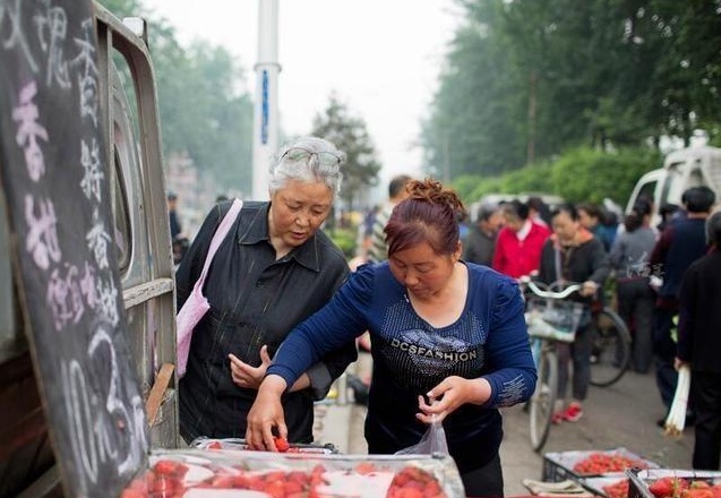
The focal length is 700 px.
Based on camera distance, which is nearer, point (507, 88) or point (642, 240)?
point (642, 240)

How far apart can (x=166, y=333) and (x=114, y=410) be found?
91cm

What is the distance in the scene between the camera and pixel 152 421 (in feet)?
6.64

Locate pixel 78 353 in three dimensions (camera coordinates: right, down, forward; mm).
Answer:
(-502, 186, 1249)

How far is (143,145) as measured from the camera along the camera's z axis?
2.29m

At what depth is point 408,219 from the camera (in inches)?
82.4

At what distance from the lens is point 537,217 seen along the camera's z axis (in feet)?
27.7

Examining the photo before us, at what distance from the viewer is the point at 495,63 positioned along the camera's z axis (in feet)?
146

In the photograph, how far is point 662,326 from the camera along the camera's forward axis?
647 centimetres

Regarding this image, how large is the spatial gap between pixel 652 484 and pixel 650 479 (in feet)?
0.19

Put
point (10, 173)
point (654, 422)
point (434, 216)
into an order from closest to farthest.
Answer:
point (10, 173) < point (434, 216) < point (654, 422)

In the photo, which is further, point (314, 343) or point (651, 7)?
point (651, 7)

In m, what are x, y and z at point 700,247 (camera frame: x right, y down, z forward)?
(2.97, -0.01, 6.14)

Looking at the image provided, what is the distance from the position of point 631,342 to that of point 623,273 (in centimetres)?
103

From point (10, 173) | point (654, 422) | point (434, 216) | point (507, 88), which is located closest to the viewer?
point (10, 173)

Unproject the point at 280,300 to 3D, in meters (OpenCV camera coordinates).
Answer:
(-0.28, 0.18, 2.48)

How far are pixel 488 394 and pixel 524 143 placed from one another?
35.6m

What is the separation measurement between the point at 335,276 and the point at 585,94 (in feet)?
83.7

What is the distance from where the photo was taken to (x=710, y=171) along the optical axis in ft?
34.1

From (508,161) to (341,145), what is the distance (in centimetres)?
2037

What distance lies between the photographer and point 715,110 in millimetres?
13359

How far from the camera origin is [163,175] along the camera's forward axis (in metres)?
2.30

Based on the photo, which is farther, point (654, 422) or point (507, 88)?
point (507, 88)
